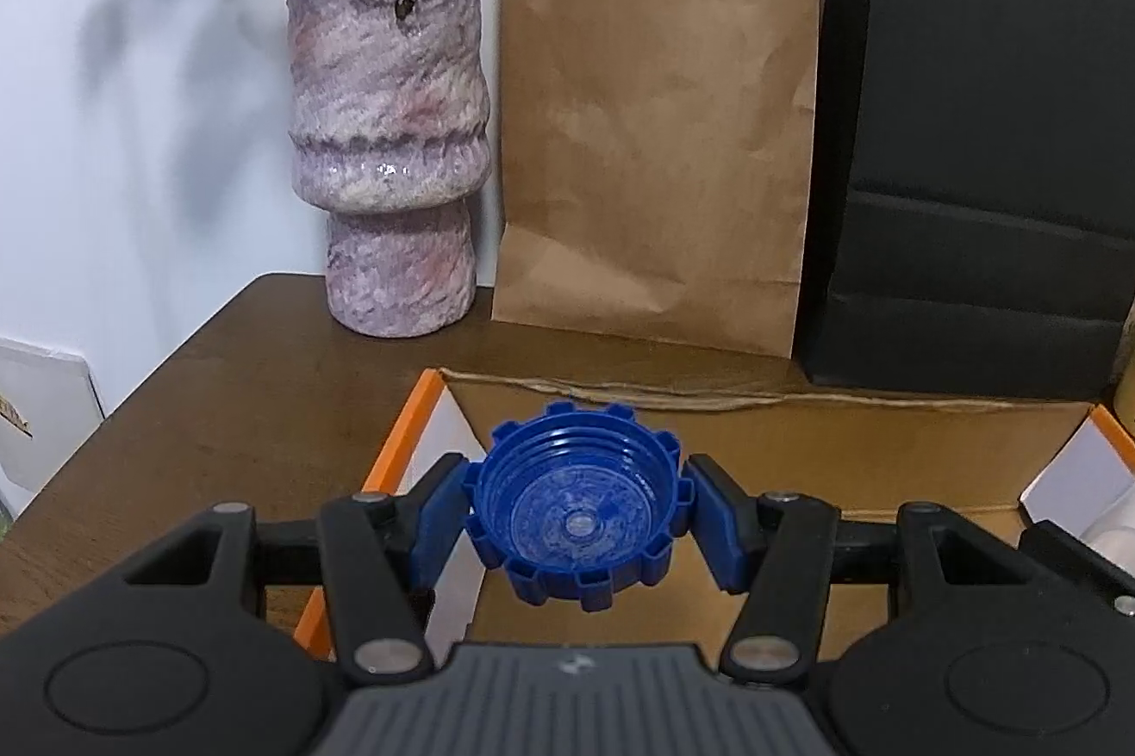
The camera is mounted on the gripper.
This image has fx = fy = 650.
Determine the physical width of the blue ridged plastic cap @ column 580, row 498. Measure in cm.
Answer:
5
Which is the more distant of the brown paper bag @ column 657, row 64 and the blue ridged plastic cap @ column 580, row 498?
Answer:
brown paper bag
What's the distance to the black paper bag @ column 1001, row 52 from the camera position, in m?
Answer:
0.29
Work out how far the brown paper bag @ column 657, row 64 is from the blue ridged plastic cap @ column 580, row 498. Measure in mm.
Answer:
300
